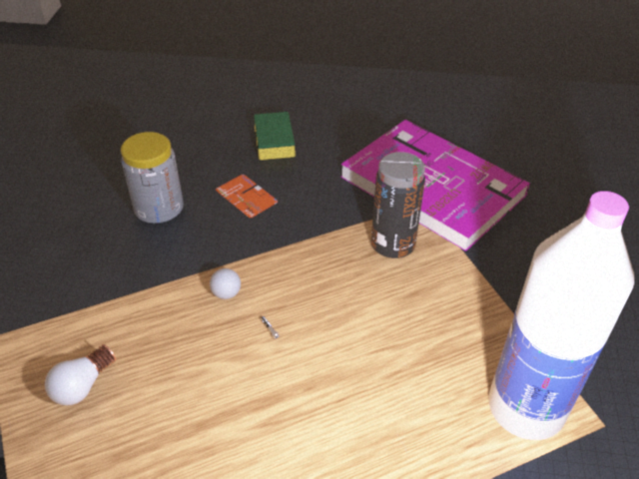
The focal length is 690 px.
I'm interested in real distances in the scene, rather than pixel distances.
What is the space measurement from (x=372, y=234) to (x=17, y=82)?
75.5cm

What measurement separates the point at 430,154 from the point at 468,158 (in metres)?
0.058

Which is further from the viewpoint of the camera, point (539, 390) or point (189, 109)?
point (189, 109)

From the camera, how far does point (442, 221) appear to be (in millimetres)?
967

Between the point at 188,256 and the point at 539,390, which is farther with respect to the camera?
the point at 188,256

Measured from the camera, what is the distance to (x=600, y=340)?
0.639 m

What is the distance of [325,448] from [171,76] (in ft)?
2.616

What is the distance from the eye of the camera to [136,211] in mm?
990

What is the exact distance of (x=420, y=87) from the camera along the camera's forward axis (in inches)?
49.29

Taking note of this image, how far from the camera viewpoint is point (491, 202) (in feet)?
3.265

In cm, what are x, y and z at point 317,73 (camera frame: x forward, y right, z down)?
(128.4, -0.5, -31.0)

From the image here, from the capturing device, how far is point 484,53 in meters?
2.638

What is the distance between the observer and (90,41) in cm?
269.3

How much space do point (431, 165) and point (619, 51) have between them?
1.972 m

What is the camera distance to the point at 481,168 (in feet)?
3.443

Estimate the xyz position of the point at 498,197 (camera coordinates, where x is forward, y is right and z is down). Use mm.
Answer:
(1003, 261, -62)

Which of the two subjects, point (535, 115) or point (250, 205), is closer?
point (250, 205)
